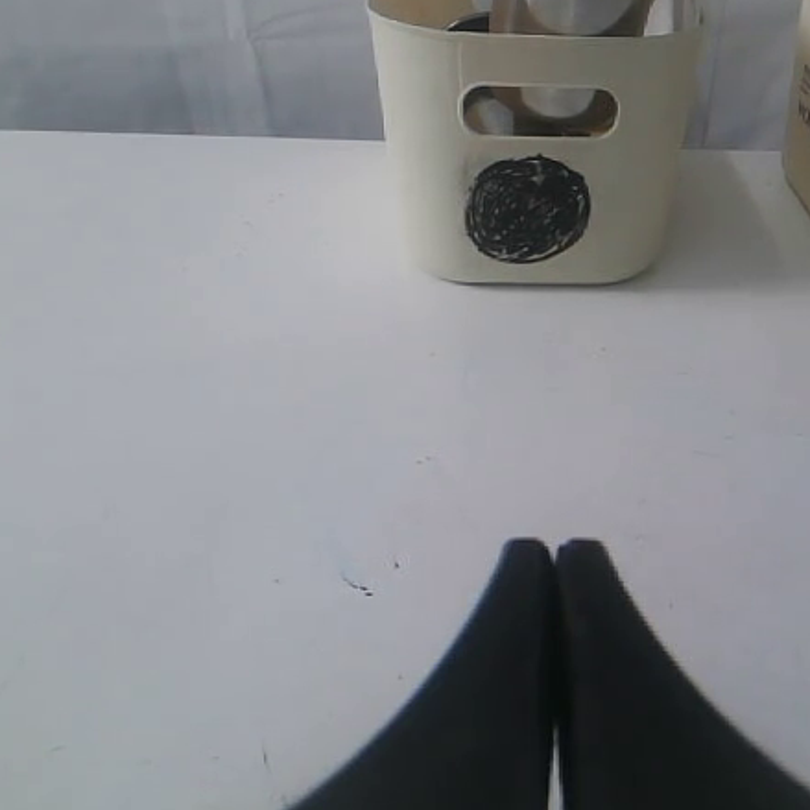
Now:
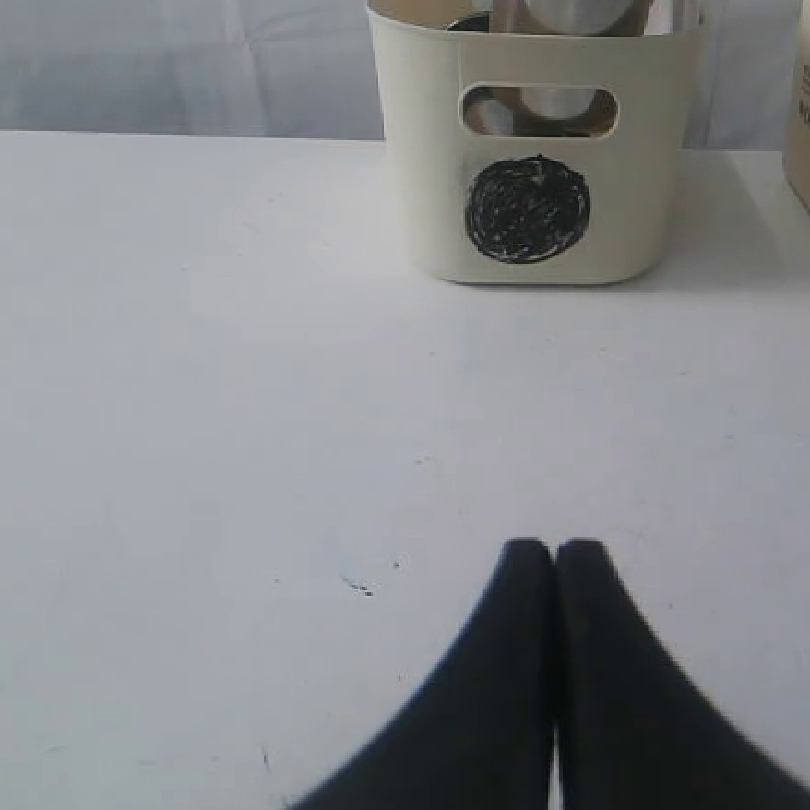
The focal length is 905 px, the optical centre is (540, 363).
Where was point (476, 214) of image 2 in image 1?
[477, 214]
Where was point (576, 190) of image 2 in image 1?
[576, 190]
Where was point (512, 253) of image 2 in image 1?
[511, 253]
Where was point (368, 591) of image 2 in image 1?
[368, 591]
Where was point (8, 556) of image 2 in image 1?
[9, 555]
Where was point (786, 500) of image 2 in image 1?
[785, 501]
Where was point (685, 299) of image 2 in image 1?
[685, 299]
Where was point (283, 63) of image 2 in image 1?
[283, 62]
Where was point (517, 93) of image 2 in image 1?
[517, 93]
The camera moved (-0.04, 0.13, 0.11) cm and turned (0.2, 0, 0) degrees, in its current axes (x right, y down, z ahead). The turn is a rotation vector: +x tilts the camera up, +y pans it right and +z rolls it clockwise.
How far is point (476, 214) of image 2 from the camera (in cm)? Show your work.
In image 1: (477, 214)
Lens distortion: small
Without the rotation = (477, 214) rotated by (-0.2, 0, 0) degrees = (477, 217)
Shift in y = 217 - 214 = 3 px, too small to triangulate
Depth by eye ≈ 48.1 cm
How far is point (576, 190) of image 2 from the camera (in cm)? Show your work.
In image 1: (576, 190)
Lens distortion: small
Without the rotation = (576, 190) rotated by (-0.2, 0, 0) degrees = (576, 193)
Shift in y = 193 - 190 = 3 px, too small to triangulate
Depth by eye ≈ 47.4 cm
